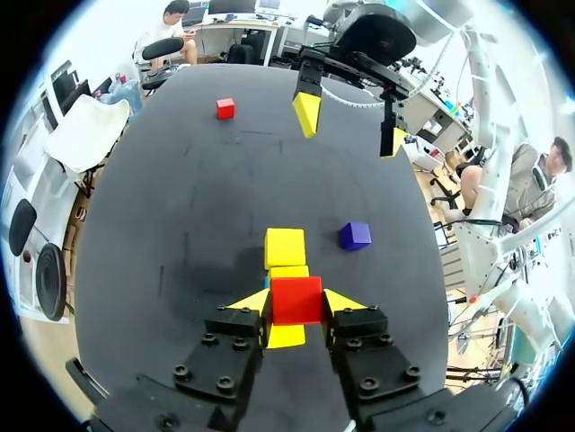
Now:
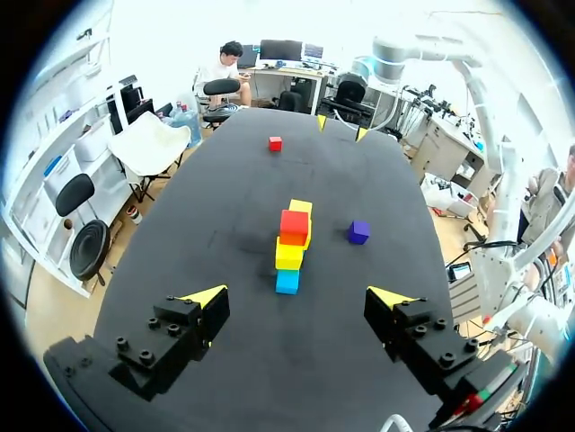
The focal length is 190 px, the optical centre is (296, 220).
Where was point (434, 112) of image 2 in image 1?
[402, 67]
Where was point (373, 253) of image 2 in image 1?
[370, 258]
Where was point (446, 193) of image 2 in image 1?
[412, 148]
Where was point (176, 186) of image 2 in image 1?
[103, 200]
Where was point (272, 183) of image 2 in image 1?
[226, 170]
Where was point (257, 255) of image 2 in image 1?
[224, 294]
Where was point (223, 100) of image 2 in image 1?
[165, 62]
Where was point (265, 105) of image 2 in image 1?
[212, 61]
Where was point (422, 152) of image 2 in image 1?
hidden
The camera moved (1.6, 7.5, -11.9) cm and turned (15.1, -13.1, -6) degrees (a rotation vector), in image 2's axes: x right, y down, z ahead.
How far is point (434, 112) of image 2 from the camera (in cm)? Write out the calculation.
Same point in image 1: (402, 67)
Lens distortion: too large to triangulate
Depth by eye ≈ 143.1 cm
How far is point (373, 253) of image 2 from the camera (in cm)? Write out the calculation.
Same point in image 1: (370, 258)
Lens distortion: too large to triangulate
Depth by eye ≈ 33.5 cm
